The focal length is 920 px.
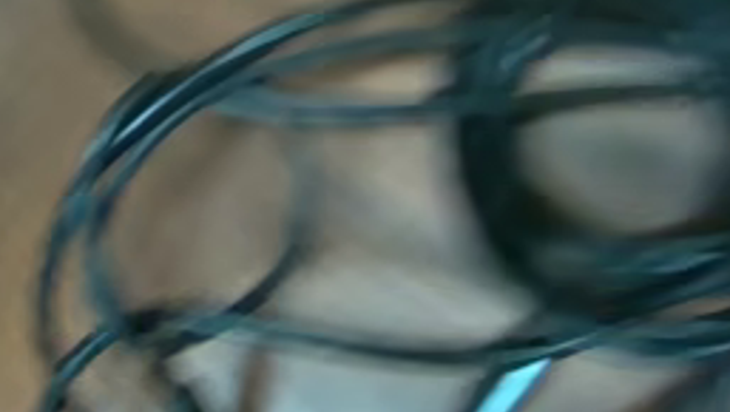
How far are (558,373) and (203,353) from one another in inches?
3.22

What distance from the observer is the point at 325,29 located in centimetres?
21.3

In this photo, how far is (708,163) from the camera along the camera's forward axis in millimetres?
193

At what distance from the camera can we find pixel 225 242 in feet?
0.73

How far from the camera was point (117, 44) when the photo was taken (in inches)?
9.00

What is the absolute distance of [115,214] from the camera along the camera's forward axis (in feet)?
0.75

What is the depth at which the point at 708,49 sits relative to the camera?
0.19 m

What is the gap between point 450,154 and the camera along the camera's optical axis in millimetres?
205

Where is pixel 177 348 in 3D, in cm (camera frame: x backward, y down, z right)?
(-22.5, 3.5, -4.7)

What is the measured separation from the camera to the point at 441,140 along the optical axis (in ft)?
0.68

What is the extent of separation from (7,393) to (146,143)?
8.0cm

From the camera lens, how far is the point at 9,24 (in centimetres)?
23.8

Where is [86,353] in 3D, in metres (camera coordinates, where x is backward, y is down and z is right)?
(-0.231, 0.038, -0.072)

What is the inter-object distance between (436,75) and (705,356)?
7.8 centimetres

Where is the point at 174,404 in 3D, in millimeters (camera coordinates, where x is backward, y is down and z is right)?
(-226, 49, -47)

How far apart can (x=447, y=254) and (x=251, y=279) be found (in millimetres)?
47

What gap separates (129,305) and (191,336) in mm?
19
